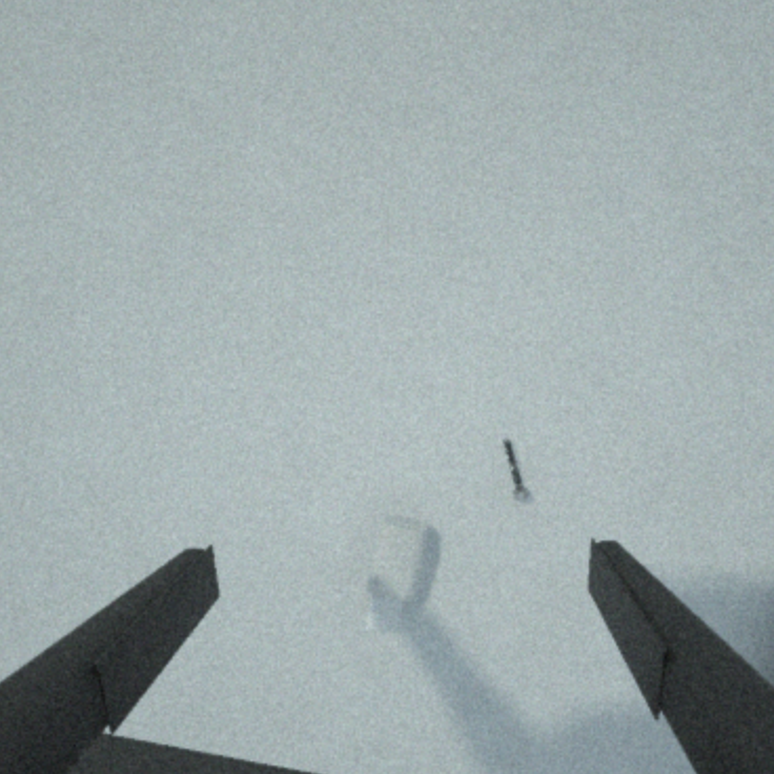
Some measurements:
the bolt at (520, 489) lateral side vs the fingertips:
right
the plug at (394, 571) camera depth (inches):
7
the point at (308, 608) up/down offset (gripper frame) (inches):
2 down
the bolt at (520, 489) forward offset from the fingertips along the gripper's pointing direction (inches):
3
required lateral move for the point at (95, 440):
left
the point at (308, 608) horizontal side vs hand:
left
